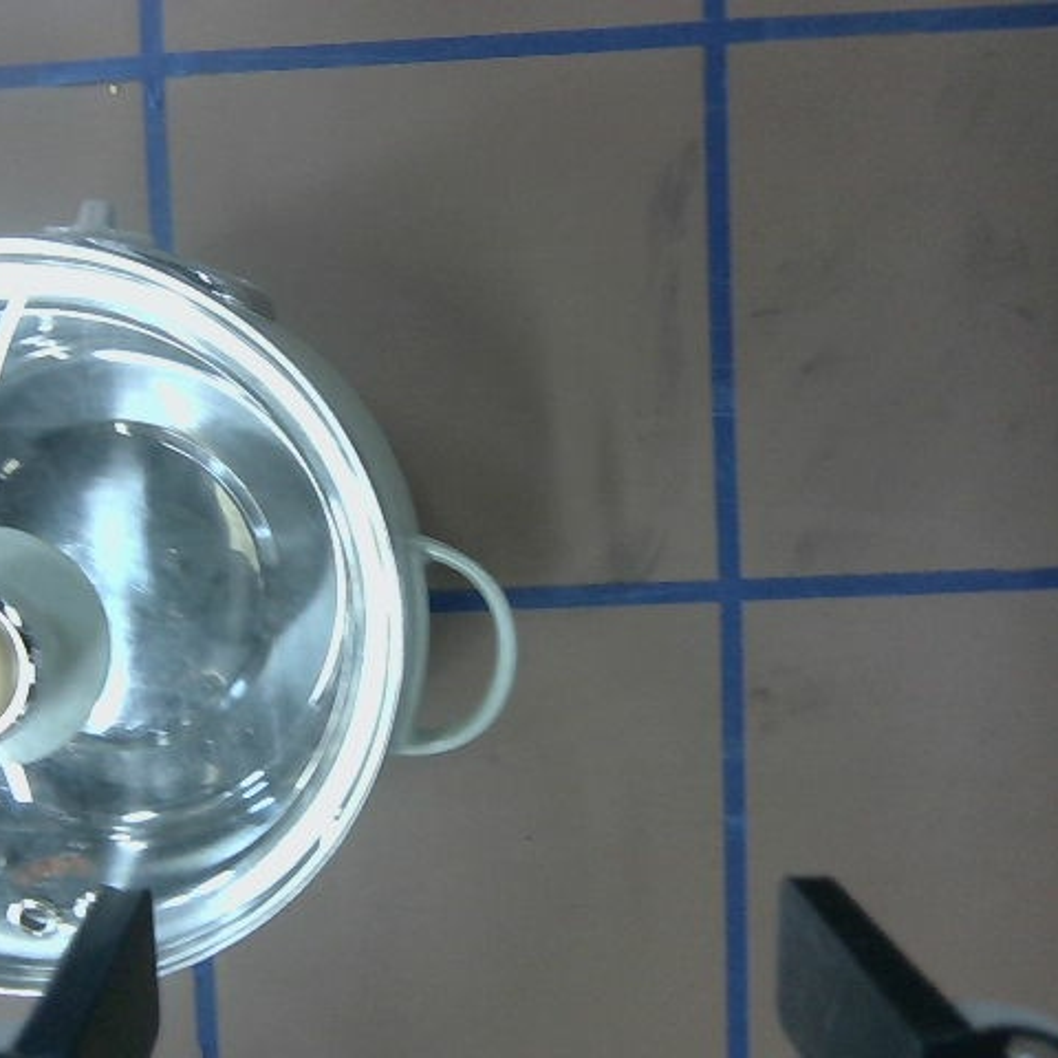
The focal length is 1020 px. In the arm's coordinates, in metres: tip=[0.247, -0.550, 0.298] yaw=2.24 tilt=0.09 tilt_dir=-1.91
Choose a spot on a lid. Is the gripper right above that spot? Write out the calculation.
Lid: at (36, 574)
Going straight down, the gripper lands at: (442, 645)
Offset right in the image ≈ -0.116 m
Offset up in the image ≈ 0.045 m
Image right, in the arm's axes = (cos(yaw), sin(yaw)) = (cos(2.24), sin(2.24)) = (-0.620, 0.784)
Image up, in the arm's axes = (-sin(yaw), cos(yaw)) = (-0.784, -0.620)
Move = offset right × image right + offset up × image up = -0.116 × (-0.620, 0.784) + 0.045 × (-0.784, -0.620) = (0.037, -0.119) m
Goal = tip + move = (0.247, -0.550) + (0.037, -0.119) = (0.284, -0.669) m
Length of the move = √(0.037² + (-0.119)²) = 0.125 m
Lined up (within 0.02 m)? 0.125 ≥ 0.02, so no
